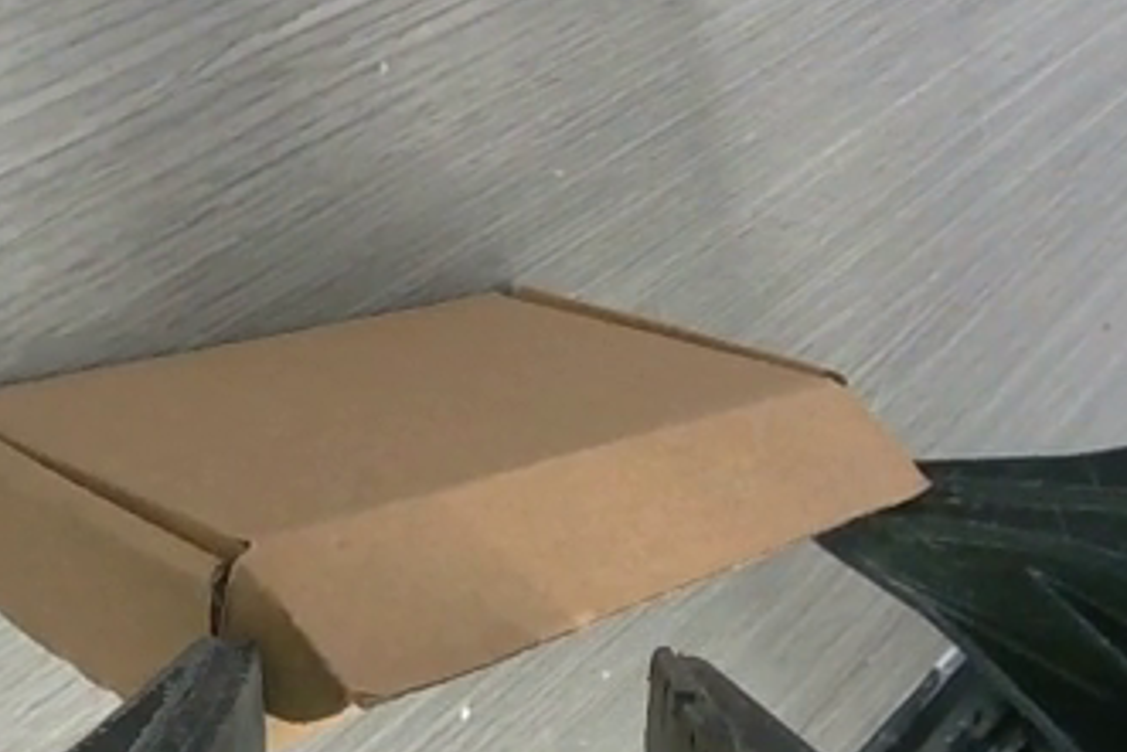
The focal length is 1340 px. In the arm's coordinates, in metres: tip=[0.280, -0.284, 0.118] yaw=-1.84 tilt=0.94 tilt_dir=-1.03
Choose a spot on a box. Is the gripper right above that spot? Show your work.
Box: pixel (393, 498)
Going straight down, the gripper lands at: (434, 660)
Offset right in the image ≈ 0.010 m (as if seen from straight overhead; perspective puts the point's pixel left of the landing spot)
Offset up in the image ≈ 0.014 m
Image right, in the arm's axes = (cos(yaw), sin(yaw)) = (cos(-1.84), sin(-1.84)) = (-0.266, -0.964)
Image up, in the arm's axes = (-sin(yaw), cos(yaw)) = (0.964, -0.266)
Move = offset right * image right + offset up * image up = 0.010 * (-0.266, -0.964) + 0.014 * (0.964, -0.266) = (0.011, -0.013) m
Target = tip + move = (0.280, -0.284) + (0.011, -0.013) = (0.291, -0.297) m
Length of the move = sqrt(0.011^2 + (-0.013)^2) = 0.017 m
Lined up (within 0.02 m)? 0.017 < 0.02, so yes
